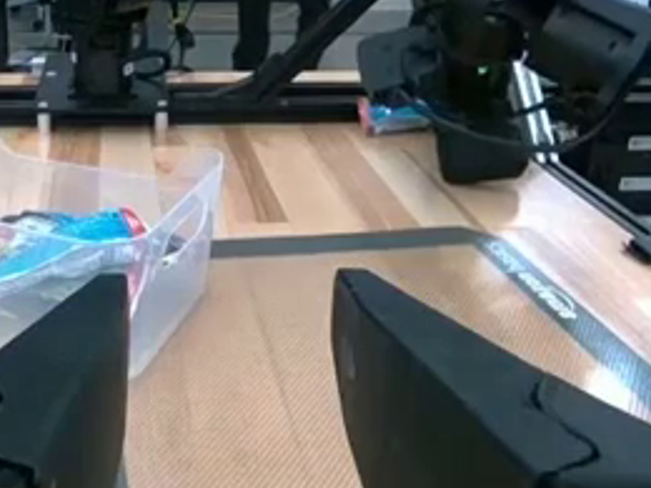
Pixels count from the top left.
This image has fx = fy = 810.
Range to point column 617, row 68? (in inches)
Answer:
22 inches
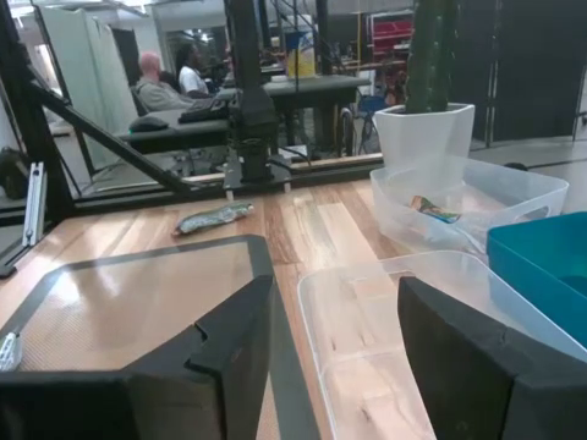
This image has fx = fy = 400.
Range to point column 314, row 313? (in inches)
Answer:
16 inches
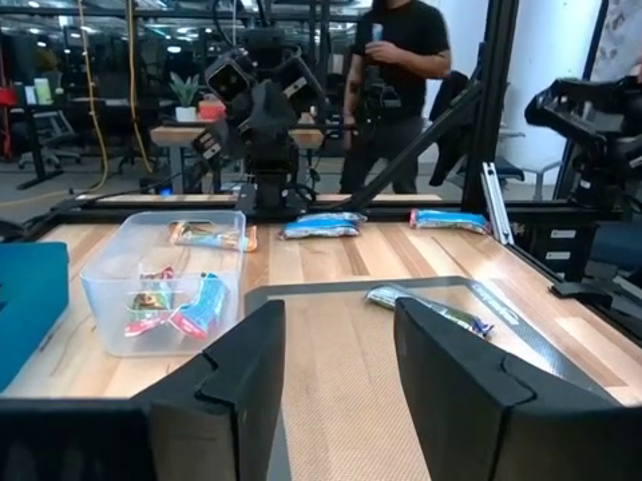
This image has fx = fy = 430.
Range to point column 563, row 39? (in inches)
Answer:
118 inches
